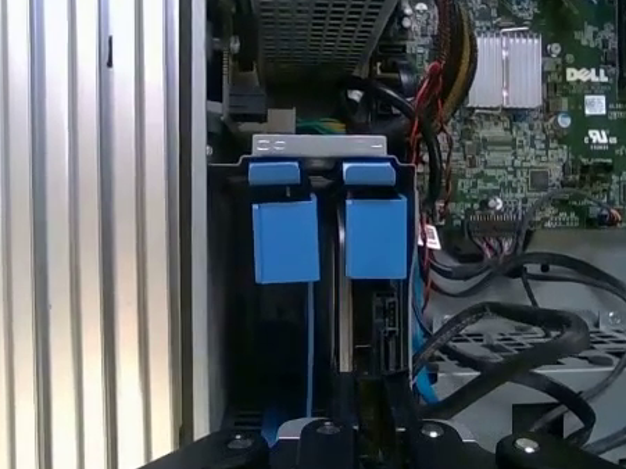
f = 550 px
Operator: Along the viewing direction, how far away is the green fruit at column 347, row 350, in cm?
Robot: I don't see the green fruit anywhere in the frame.
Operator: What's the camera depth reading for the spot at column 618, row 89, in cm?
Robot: 32.5 centimetres
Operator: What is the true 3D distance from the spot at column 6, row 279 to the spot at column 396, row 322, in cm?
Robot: 24.7 centimetres
